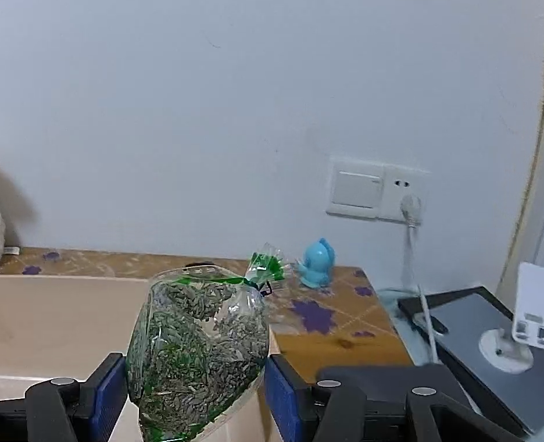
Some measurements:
Given the spot at [144, 238] and the spot at [266, 21], return the one farther from the camera.
=> The spot at [144, 238].
In this image, is the spot at [68, 129] over 90 centimeters away from the camera?
=> No.
50 centimeters: is the spot at [333, 185] farther than that from the camera?
=> Yes.
